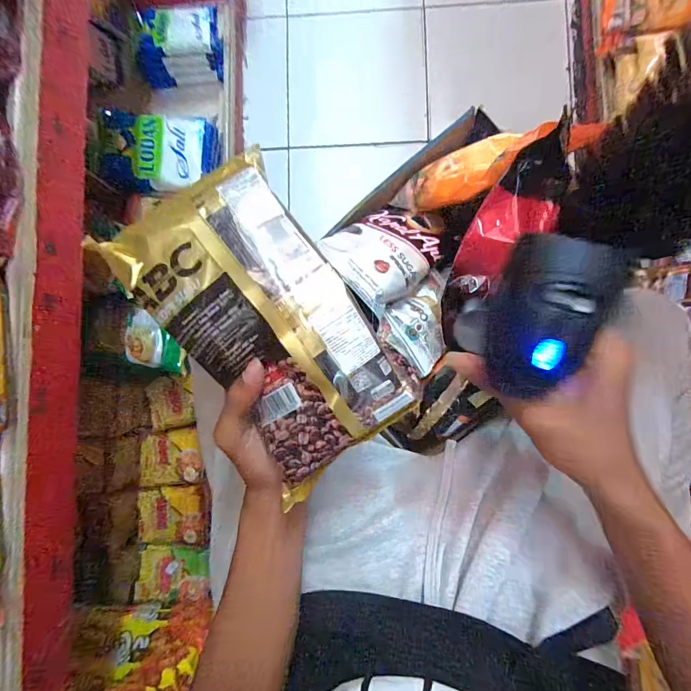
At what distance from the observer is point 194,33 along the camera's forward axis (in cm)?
70.1

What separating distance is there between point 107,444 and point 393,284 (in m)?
0.527

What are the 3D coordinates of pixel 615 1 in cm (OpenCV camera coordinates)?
(47.5, -59.8, 65.0)

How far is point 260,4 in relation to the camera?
840 millimetres

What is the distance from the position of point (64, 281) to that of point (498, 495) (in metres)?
0.434

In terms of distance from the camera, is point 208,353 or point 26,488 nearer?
point 208,353

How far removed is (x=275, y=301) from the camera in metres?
0.233

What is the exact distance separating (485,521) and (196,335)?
27.2cm

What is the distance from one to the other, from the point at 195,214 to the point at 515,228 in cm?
27.4

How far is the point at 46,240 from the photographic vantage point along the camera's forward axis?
1.097ft

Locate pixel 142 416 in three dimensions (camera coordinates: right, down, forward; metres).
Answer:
(-0.350, 0.127, 0.656)

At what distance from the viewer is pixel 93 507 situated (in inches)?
22.92

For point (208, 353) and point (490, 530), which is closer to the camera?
point (208, 353)

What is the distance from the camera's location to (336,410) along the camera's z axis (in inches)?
9.32

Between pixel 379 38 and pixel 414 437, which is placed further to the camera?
pixel 379 38

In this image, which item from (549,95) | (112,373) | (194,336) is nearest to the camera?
(194,336)

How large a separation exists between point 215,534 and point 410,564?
17.9cm

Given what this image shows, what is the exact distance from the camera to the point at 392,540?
31.6 cm

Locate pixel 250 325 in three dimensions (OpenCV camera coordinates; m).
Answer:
(-0.059, -0.011, 0.234)

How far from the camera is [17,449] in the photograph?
29.9cm

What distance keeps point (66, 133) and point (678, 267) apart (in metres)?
0.842

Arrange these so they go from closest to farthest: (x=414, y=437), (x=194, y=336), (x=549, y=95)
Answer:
(x=194, y=336)
(x=414, y=437)
(x=549, y=95)

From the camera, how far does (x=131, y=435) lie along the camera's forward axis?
638 mm
